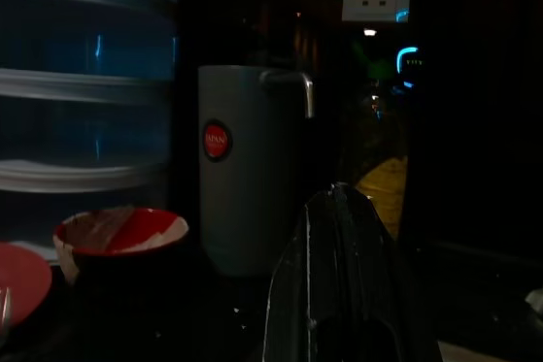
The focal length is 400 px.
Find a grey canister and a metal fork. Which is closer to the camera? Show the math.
Grey canister: at (254, 108), depth ≈ 43.3 cm
Metal fork: at (0, 295), depth ≈ 36.0 cm
Comparison: 36.0 < 43.3
Closer to the camera: metal fork
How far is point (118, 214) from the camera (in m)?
0.464
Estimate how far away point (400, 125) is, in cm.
43.8
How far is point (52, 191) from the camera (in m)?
0.426
